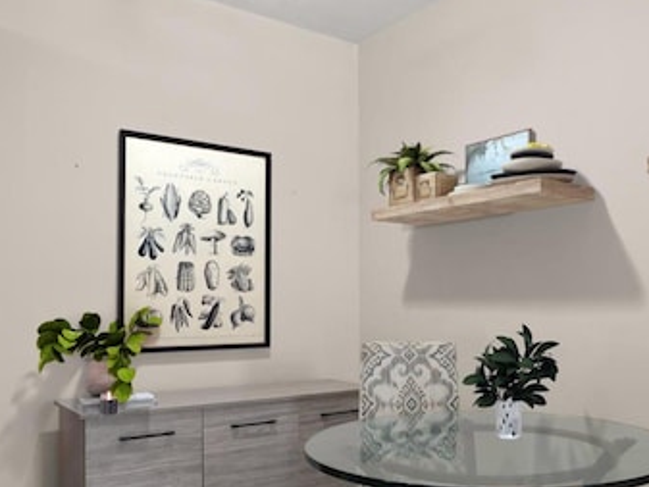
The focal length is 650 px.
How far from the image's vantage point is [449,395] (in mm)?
2613

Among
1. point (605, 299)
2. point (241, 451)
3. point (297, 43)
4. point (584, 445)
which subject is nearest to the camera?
point (584, 445)

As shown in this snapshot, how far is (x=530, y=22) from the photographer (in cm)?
287

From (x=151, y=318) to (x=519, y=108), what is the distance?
1.91 m

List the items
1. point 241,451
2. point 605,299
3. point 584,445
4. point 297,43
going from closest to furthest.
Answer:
point 584,445 → point 605,299 → point 241,451 → point 297,43

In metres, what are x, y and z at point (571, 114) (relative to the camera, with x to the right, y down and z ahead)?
(1.04, -0.54, 2.65)

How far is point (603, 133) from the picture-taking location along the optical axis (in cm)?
250

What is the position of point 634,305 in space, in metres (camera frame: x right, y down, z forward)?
(1.19, 0.23, 2.32)

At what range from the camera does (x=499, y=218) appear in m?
2.96

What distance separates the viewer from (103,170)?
3.33 meters

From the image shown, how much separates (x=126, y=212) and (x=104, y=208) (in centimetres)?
9

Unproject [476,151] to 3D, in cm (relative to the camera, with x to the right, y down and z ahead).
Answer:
(74, -44, 308)

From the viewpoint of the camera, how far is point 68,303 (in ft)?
10.5

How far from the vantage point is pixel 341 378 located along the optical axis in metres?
3.85

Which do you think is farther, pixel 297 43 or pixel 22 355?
pixel 297 43

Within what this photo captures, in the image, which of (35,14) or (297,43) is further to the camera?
(297,43)

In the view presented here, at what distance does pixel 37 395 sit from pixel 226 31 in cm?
203

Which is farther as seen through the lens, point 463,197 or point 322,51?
point 322,51

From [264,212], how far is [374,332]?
92 cm

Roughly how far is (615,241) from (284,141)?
201cm

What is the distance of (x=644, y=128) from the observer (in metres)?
2.33

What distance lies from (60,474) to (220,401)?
2.54ft

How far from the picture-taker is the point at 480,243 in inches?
121
